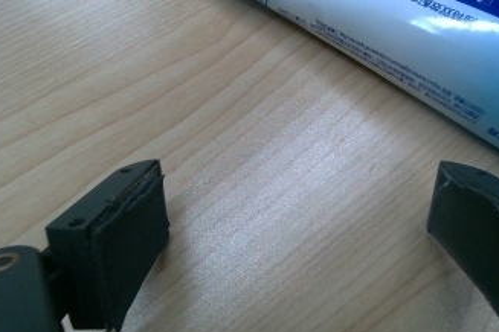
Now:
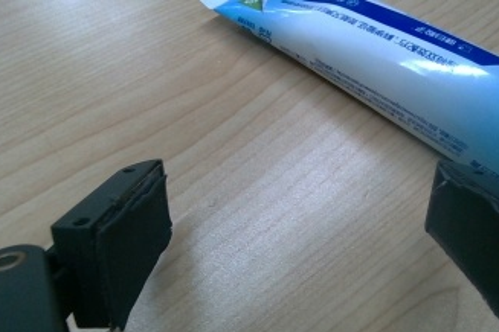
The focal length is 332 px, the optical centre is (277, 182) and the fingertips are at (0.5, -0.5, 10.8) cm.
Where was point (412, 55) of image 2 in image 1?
[425, 11]
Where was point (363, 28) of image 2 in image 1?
out of view
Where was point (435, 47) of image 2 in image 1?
[452, 1]
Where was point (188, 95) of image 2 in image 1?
[179, 64]
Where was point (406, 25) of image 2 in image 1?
out of view
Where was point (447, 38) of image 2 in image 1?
out of view
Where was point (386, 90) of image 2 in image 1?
[395, 53]
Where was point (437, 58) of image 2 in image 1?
[452, 12]
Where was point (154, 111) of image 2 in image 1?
[143, 83]
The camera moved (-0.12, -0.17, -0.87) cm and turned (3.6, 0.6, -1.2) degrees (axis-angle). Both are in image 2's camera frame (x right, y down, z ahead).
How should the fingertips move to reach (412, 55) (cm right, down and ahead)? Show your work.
In image 1: (425, 11)
Lens distortion: small
Without the rotation = (425, 11) rotated by (-3.6, -0.6, 1.2) degrees = (420, 40)
Shift in y = 40 - 55 = -15 px
Pixels from centre = 40 - 182 = -142 px
Depth = (focal length * move down - pixels from centre * move ahead) / shift = (332 * (-0.17) - (-142) * (-0.87)) / (-15) = (-56.44 - 123.54) / (-15) = -179.98 / (-15) = 12.0 cm
Right of the camera = (x - centre x) * depth / focal length = (412 - 277) * 12.0 / 332 = 4.9 cm
Down from the camera = (y - centre y) * depth / focal length = (55 - 182) * 12.0 / 332 = -4.6 cm
From the fingertips = (right, down, depth) - fingertips = (4.9, -4.6, 12.0) - (0.5, -0.5, 10.8) = (4.4, -4.1, 1.2) cm
Would the fingertips close on that exact spot? no
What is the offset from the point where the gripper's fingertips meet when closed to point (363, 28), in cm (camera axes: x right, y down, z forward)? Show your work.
In image 1: out of view, so can't triangulate
Depth by eye ≈ 12.5 cm
Right of the camera = (x - centre x) * depth / focal length = (363 - 277) * 12.5 / 332 = 3.2 cm
Down from the camera = (y - centre y) * depth / focal length = (28 - 182) * 12.5 / 332 = -5.8 cm
From the fingertips = (right, down, depth) - fingertips = (3.2, -5.8, 12.5) - (0.5, -0.5, 10.8) = (2.7, -5.3, 1.7) cm
Would the fingertips close on that exact spot? no
